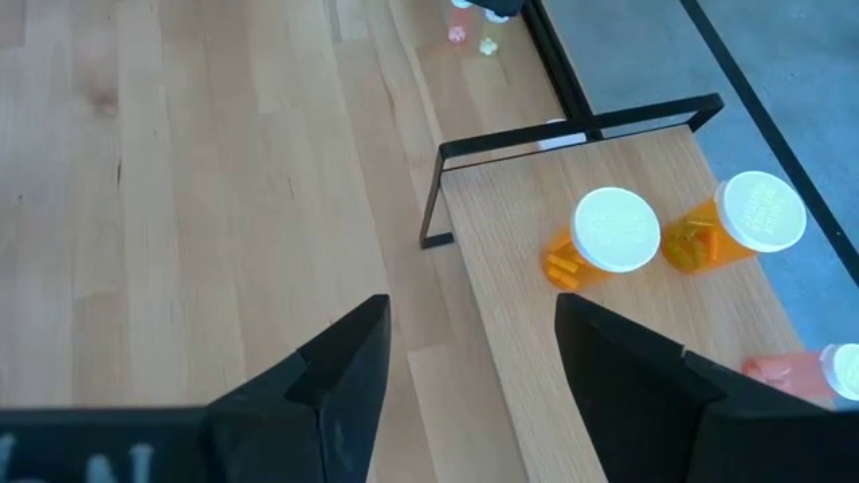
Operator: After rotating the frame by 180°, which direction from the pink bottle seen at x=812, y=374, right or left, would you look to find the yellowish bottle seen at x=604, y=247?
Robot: right
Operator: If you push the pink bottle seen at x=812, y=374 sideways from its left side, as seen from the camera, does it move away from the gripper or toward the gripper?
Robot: away from the gripper
